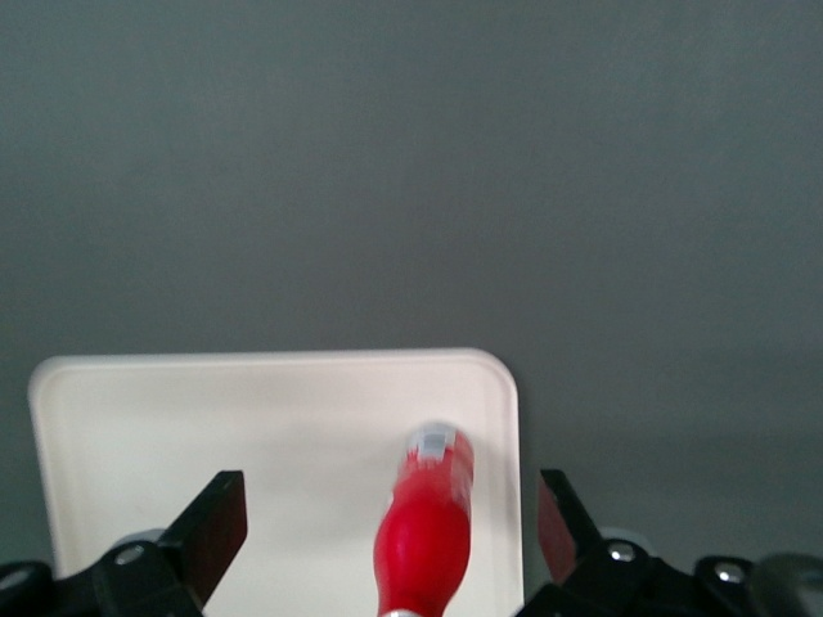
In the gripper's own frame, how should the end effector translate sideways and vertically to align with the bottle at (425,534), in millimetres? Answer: Go 13 mm right and 59 mm down.
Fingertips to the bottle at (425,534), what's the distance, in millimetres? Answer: About 89 mm straight-line.
